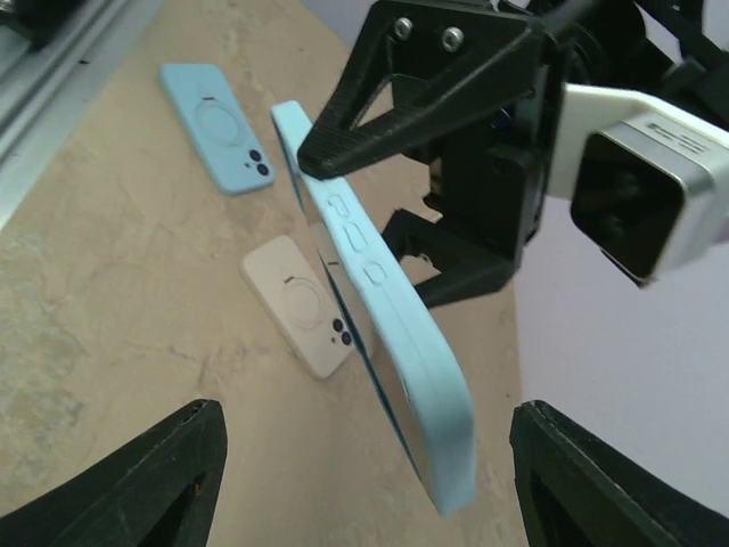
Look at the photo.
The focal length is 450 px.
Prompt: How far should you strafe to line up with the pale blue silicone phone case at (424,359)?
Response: Right 1.1 centimeters

